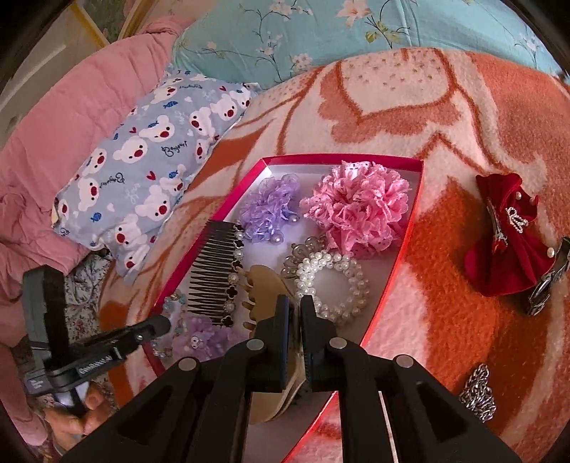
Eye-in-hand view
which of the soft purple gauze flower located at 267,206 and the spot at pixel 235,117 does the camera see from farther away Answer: The spot at pixel 235,117
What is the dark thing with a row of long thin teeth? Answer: It is a dark hair comb.
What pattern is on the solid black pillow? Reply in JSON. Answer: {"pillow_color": "light blue", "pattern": "white cartoon dog faces", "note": "the pillow is not solid black"}
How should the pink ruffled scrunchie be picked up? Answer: Pinch its soft ruffles gently and lift straight up so it doesn't snag on the beads beside it.
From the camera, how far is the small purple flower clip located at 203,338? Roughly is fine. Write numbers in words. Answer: One hundred fifty-five millimetres
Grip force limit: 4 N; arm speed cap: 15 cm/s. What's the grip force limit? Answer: 4 N
